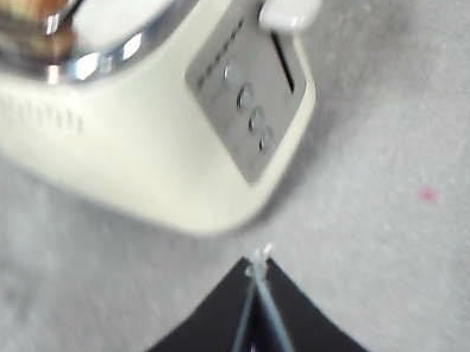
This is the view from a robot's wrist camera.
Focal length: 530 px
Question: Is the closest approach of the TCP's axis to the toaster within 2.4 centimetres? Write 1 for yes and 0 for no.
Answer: 0

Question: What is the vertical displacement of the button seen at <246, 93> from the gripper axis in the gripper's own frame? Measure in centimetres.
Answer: Target offset 0.3 centimetres up.

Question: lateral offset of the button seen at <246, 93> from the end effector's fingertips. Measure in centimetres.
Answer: 1.0 centimetres to the left, approximately.

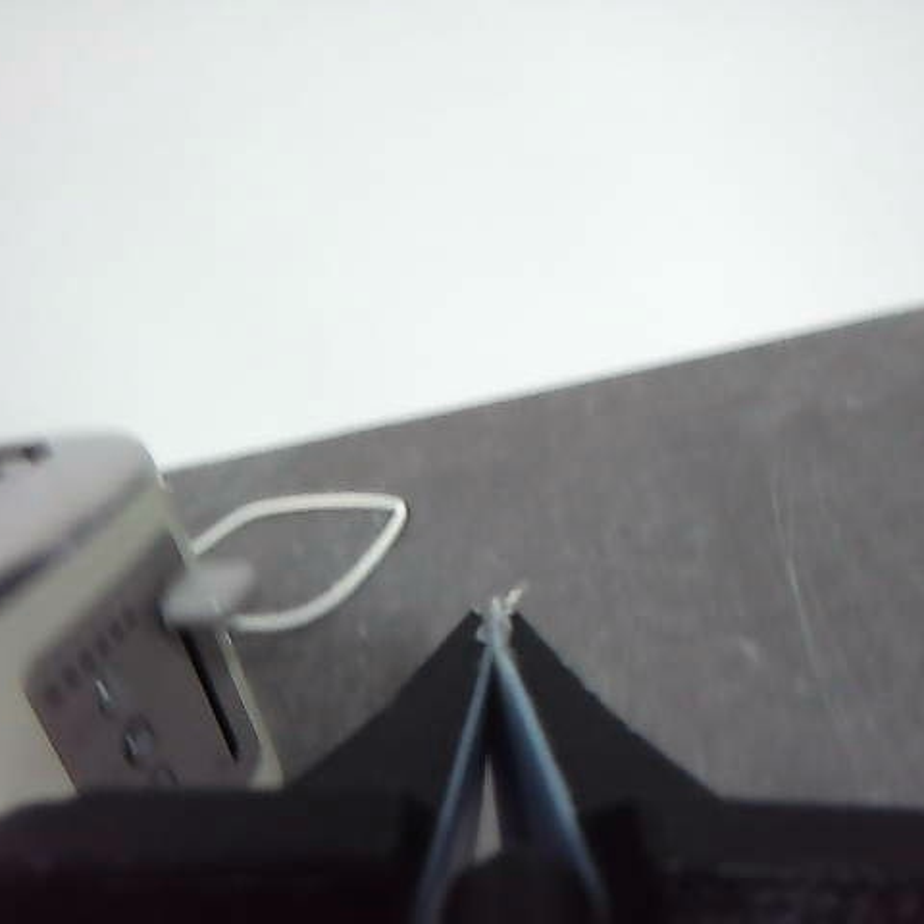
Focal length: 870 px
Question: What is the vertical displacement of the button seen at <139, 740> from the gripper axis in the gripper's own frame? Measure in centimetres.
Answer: Target offset 12.0 centimetres down.

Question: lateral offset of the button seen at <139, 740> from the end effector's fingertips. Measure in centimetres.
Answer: 12.3 centimetres to the left, approximately.

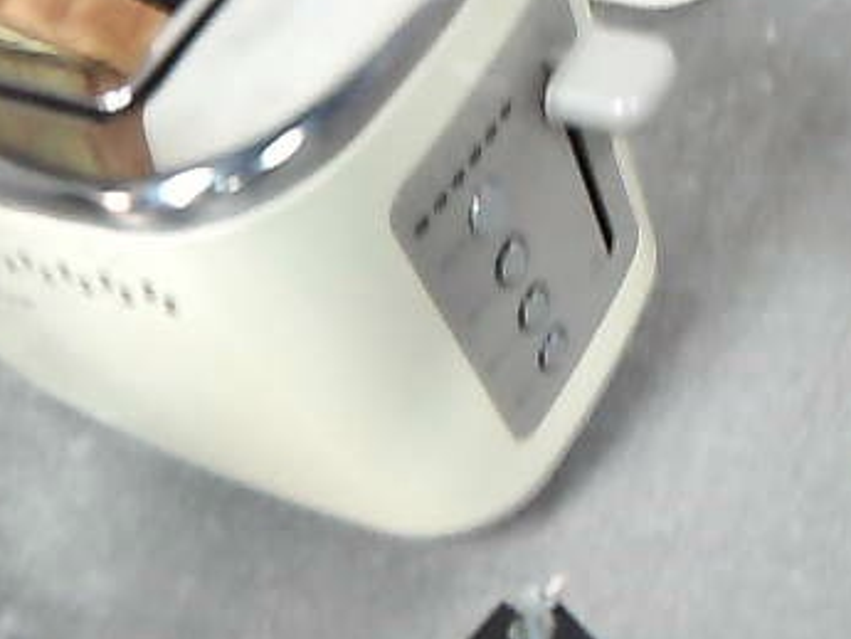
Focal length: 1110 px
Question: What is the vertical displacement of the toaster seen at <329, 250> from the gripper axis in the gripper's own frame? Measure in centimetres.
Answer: Target offset 1.7 centimetres up.

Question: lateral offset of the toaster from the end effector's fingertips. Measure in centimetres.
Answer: 4.8 centimetres to the left, approximately.

